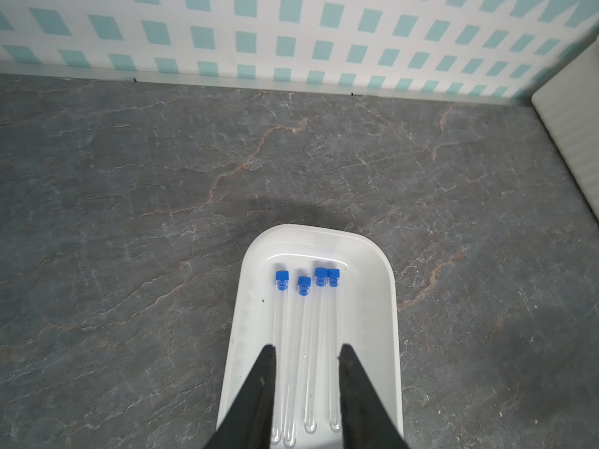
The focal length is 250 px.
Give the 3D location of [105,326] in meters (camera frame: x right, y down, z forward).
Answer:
(-0.200, 0.099, 0.265)

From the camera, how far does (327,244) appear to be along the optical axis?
0.29 meters

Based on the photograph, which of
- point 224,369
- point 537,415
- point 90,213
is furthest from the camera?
point 537,415

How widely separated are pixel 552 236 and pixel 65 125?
753mm

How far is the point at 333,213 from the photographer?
354 mm

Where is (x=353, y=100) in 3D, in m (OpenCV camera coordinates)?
(0.093, -0.202, 0.428)

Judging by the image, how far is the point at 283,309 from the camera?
297 mm

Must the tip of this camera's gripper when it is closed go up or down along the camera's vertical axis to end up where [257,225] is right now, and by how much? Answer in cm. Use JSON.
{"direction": "up", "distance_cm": 4.7}

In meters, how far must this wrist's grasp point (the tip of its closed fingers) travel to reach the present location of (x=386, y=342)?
0.20

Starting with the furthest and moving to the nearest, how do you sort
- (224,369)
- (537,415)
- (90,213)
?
(537,415), (90,213), (224,369)

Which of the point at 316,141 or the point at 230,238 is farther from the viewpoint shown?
the point at 316,141

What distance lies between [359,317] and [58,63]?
530 millimetres

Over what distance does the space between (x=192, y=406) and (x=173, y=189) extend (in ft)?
0.75

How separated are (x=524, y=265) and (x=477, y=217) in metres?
0.10

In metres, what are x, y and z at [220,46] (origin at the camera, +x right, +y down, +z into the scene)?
(-0.117, -0.247, 0.369)

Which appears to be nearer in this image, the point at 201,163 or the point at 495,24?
the point at 201,163

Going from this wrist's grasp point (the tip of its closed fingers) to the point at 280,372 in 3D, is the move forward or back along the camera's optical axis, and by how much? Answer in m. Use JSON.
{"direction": "forward", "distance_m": 0.182}

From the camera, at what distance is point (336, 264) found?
32.5cm

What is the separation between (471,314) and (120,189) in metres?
0.49

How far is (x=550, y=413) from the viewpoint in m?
0.33

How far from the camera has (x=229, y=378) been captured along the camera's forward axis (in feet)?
0.70

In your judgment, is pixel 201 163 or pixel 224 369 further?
pixel 201 163

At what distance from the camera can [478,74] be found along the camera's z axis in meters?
0.48

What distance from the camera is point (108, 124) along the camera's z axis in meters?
0.33

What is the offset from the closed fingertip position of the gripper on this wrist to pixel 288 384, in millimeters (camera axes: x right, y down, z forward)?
(-14, 114, 180)

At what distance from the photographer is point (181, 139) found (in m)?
0.34

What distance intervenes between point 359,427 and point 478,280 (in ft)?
1.30
